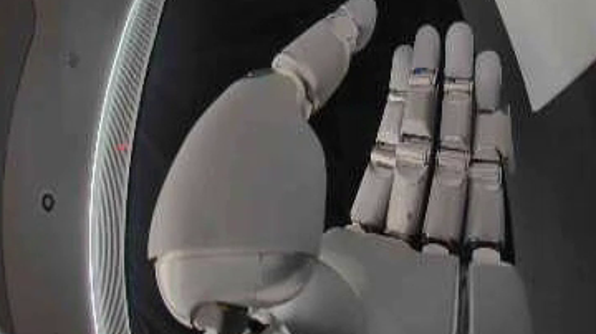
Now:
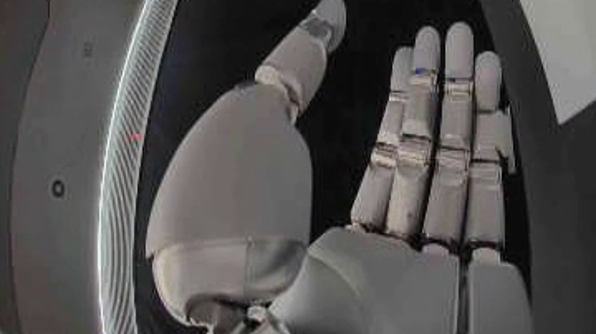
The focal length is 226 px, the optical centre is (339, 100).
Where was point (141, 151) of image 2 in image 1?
[129, 160]
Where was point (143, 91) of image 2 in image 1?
[130, 100]
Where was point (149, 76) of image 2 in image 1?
[136, 85]
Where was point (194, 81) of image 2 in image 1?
[181, 88]
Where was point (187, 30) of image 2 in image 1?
[174, 37]
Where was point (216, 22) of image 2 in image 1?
[201, 28]
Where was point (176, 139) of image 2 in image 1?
[164, 147]
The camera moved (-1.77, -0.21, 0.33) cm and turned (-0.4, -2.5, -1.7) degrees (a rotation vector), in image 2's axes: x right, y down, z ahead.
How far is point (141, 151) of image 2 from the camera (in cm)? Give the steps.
Match in image 1: (129, 160)
Lens distortion: too large to triangulate
Depth ≈ 109.1 cm
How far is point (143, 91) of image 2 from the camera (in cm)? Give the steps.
Match in image 1: (130, 100)
Lens distortion: too large to triangulate
Depth ≈ 115.2 cm
